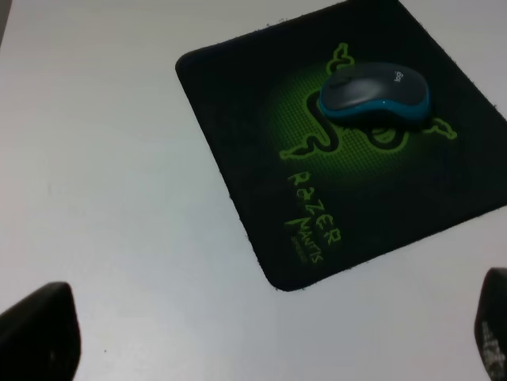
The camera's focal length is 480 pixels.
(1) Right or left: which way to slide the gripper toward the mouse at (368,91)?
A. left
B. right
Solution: B.
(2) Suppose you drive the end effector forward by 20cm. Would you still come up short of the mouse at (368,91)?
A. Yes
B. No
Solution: A.
